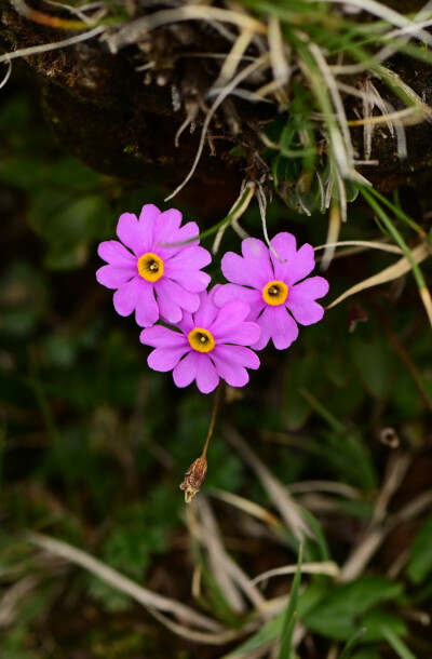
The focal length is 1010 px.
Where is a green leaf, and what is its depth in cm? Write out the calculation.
Pixel: (291, 613)
Edges: (283, 658), (301, 545)
Apparent size = √((301 − 283)² + (658 − 545)²) = 114 px
Actual size ≈ 1.7 cm
Depth = focal length × actual size ÷ apparent size = 1010 × 1.7 ÷ 114 = 15.1 cm
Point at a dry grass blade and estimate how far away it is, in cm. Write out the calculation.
Pixel: (122, 581)
Edges: (25, 534), (221, 631)
Apparent size = √((221 − 25)² + (631 − 534)²) = 219 px
Actual size ≈ 4.0 cm
Depth = focal length × actual size ÷ apparent size = 1010 × 4.0 ÷ 219 = 18.4 cm
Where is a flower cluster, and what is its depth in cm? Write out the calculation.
Pixel: (204, 312)
Edges: (98, 269), (316, 321)
Apparent size = √((316 − 98)² + (321 − 269)²) = 224 px
Actual size ≈ 3.1 cm
Depth = focal length × actual size ÷ apparent size = 1010 × 3.1 ÷ 224 = 14.0 cm
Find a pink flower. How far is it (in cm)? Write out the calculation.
Pixel: (154, 266)
Edges: (147, 204), (162, 319)
Apparent size = √((162 − 147)² + (319 − 204)²) = 116 px
Actual size ≈ 1.6 cm
Depth = focal length × actual size ÷ apparent size = 1010 × 1.6 ÷ 116 = 13.9 cm
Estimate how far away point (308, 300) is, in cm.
13.7
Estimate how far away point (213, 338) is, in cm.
13.8
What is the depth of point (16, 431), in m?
0.21
